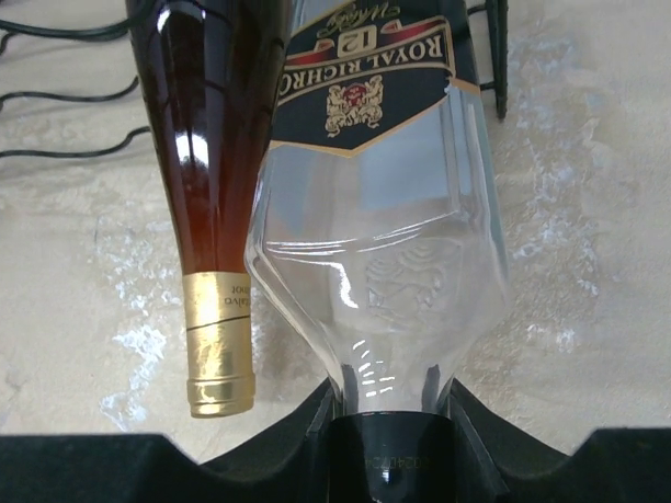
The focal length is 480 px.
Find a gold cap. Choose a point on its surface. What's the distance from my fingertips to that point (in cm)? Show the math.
Where the fingertips would meet: at (392, 386), depth: about 14.6 cm
Gold cap: at (222, 378), depth: about 20.5 cm
Forward = object depth - fingertip depth = 20.5 - 14.6 = 5.9 cm
Right of the fingertips: about -7.4 cm
Down from the fingertips: about 1.1 cm
Distance = sqrt(forward^2 + right^2 + down^2) = sqrt(5.9^2 + (-7.4)^2 + 1.1^2) = 9.5 cm
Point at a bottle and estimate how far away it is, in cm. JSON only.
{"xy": [208, 43], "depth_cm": 20.1}
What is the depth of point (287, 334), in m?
0.249
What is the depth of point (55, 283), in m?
0.279
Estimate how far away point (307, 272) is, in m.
0.134
